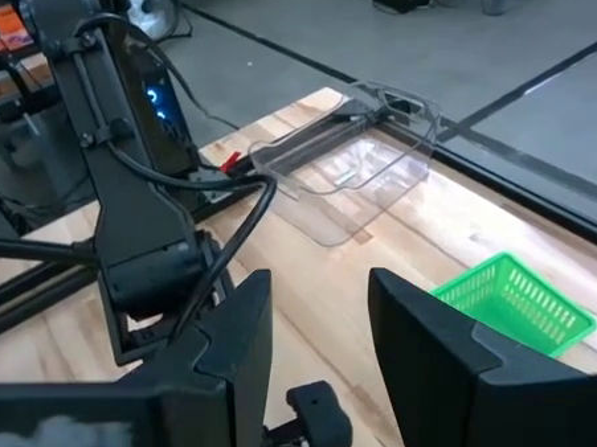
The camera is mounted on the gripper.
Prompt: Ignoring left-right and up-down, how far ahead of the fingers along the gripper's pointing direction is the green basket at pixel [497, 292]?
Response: Around 33.1 centimetres.

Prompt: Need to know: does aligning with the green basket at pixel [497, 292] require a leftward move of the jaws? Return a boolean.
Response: False

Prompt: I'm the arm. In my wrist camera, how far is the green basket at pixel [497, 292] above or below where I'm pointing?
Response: 19.4 centimetres down.

